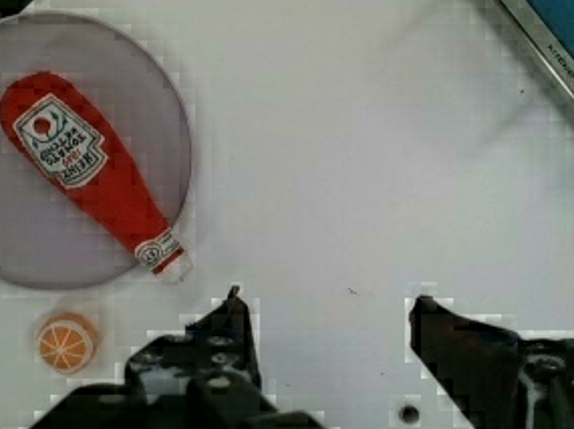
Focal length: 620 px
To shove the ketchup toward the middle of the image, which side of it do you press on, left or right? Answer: left
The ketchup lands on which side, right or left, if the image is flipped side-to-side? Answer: right
